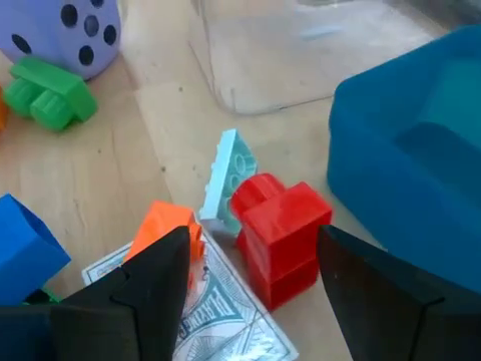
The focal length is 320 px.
[request] Of the card and the purple die, which is farther away from the fingertips on the gripper?
[reply] The purple die
[request] Is the orange brick @ 161,217 positioned on the right or on the left of the purple die, as seen in the image?
[reply] Right
[request] Should the gripper move to the right or to the left in order to pull away from the red brick @ 280,239?
[reply] Left
[request] To reach where the orange brick @ 161,217 sits, must the purple die move closer to the camera or farther from the camera?
[reply] Closer
[request] To reach where the red brick @ 280,239 sits, must the purple die move closer to the camera or farther from the camera?
[reply] Closer
